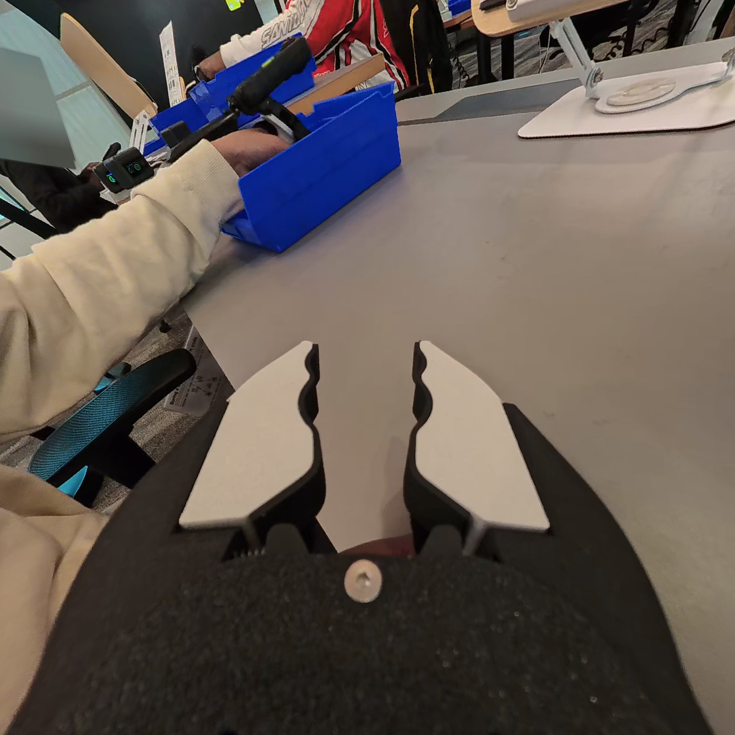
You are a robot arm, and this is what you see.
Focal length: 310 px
I need to know: is the chair armrest at (131, 397) over 20 centimeters from the camera? Return a boolean.
True
So is the spot at pixel (358, 278) further from the camera than 20 centimeters, would you say? Return a boolean.
True
Pick the farther one: the blue box at (318, 175) or the spot at pixel (642, 344).
The blue box at (318, 175).
